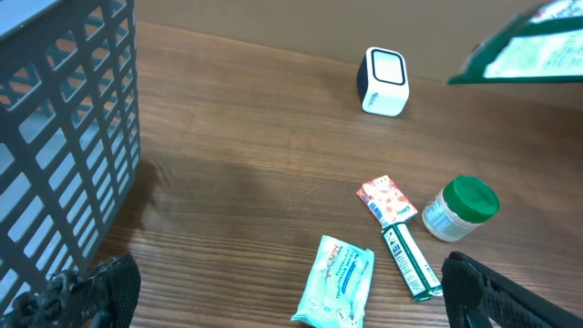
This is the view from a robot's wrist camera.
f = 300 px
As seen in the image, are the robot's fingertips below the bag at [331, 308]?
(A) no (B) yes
A
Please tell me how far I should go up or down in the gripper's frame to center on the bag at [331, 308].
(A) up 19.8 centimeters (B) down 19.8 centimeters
B
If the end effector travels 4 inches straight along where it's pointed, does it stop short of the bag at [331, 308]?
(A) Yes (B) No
A
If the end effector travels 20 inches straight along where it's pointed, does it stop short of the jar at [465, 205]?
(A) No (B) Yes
A
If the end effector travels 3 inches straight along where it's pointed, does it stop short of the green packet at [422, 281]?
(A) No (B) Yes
B
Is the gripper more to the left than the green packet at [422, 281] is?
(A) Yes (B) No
A
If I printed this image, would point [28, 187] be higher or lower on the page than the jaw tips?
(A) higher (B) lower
A
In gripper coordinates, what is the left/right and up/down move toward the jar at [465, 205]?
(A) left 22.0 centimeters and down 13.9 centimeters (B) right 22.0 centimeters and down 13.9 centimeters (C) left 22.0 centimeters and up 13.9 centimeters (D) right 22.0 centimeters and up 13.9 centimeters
B
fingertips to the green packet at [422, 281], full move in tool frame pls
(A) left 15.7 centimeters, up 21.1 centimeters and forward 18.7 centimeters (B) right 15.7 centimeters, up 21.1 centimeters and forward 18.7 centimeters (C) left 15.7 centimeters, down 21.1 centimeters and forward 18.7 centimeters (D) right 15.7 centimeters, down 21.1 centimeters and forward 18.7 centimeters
D
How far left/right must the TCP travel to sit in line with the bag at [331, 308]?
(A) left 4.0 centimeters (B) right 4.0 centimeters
B
